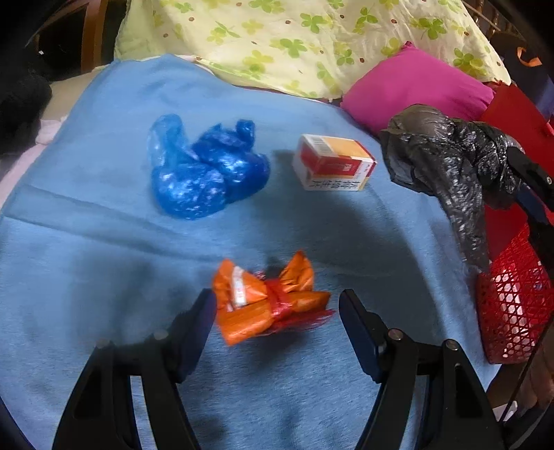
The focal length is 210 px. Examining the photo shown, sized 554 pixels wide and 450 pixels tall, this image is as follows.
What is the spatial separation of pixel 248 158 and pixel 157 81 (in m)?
0.368

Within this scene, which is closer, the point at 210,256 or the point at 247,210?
the point at 210,256

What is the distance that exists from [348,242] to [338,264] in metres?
0.029

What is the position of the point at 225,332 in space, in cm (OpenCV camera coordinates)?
(-2.7, 5.1, 10.3)

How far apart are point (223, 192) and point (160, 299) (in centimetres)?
9.2

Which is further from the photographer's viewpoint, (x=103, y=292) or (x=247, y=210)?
(x=247, y=210)

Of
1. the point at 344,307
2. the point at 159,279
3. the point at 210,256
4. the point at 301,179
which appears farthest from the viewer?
the point at 301,179

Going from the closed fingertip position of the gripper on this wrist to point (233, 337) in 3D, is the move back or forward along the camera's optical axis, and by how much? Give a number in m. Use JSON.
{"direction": "back", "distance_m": 0.028}

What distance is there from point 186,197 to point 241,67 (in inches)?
24.12

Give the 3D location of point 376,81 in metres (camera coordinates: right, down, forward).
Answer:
(0.261, -0.408, 0.396)

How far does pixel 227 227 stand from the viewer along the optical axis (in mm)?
174

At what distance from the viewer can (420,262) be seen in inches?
8.02

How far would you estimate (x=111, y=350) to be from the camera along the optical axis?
58 millimetres

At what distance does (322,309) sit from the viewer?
0.125 metres

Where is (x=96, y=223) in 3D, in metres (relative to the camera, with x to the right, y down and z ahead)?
(-0.161, -0.013, 0.138)

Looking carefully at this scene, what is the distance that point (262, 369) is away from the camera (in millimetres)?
116

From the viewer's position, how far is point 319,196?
221 millimetres

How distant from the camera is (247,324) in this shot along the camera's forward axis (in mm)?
106

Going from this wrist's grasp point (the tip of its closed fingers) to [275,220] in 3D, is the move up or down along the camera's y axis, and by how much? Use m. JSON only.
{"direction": "up", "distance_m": 0.050}

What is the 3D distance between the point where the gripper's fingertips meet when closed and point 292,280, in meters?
0.013

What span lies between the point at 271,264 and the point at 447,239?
296mm

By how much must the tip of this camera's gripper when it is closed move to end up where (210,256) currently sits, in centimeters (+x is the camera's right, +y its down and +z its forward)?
(-5.0, -2.0, 2.6)

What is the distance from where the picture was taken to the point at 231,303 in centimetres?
11.5

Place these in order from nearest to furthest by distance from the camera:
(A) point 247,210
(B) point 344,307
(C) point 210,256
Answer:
(B) point 344,307, (C) point 210,256, (A) point 247,210

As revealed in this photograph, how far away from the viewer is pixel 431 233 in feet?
0.822

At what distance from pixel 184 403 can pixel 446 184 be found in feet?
0.641

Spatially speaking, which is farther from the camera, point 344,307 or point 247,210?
point 247,210
